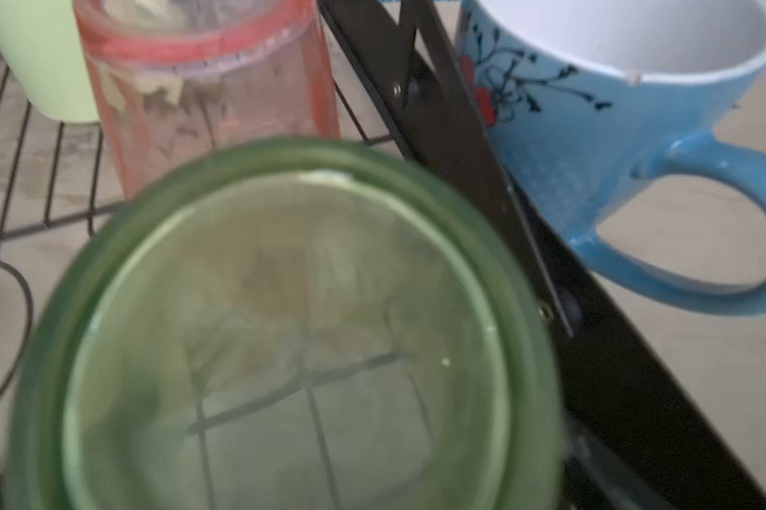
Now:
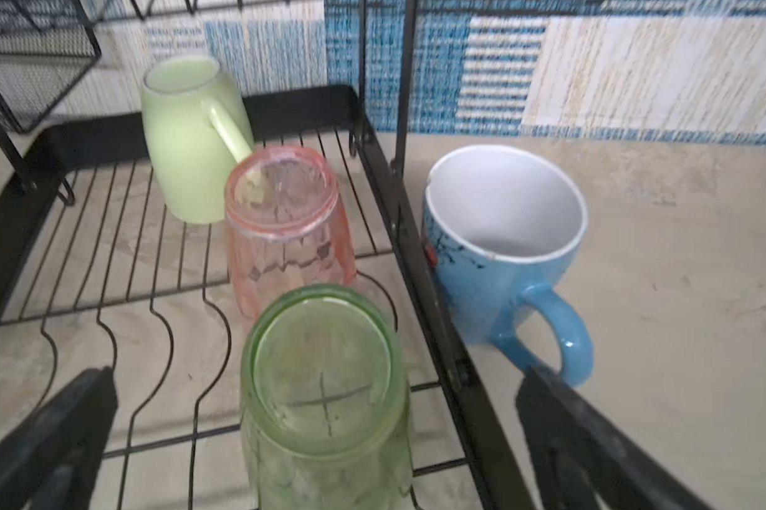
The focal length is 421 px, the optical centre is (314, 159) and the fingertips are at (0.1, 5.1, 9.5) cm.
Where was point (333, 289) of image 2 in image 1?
[311, 148]
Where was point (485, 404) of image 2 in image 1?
[638, 361]
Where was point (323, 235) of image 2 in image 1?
[288, 67]
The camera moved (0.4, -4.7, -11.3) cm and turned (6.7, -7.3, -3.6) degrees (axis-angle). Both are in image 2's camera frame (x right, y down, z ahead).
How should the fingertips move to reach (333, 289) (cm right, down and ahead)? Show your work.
Match in image 1: (311, 148)
Lens distortion: small, but non-square pixels can throw off triangulation
Estimated depth ≈ 18.2 cm
Right of the camera ≈ 0.8 cm
Down from the camera ≈ 5.2 cm
Offset = (right, down, depth) - fingertips = (0.8, 5.2, 18.2) - (0.1, 5.1, 9.5) = (0.7, 0.1, 8.7) cm
Between the fingers? no
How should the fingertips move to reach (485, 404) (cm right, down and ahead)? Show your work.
Match in image 1: (638, 361)
Lens distortion: small
Corrected for the turn = (638, 361) rotated by (-6.7, 7.3, 3.6) degrees = (745, 482)
Parallax in x = 745 - 485 = 260 px
Pixels from centre = 745 - 314 = 431 px
Depth = (focal length × move right - pixels from centre × move ahead) / parallax = (421 × 0.4 - 431 × (-11.3)) / 260 = (168.4 - (-4870.3)) / 260 = 5038.7 / 260 = 19.4 cm
Right of the camera ≈ 7.9 cm
Down from the camera ≈ 10.6 cm
Offset = (right, down, depth) - fingertips = (7.9, 10.6, 19.4) - (0.1, 5.1, 9.5) = (7.8, 5.5, 9.9) cm
Between the fingers? no
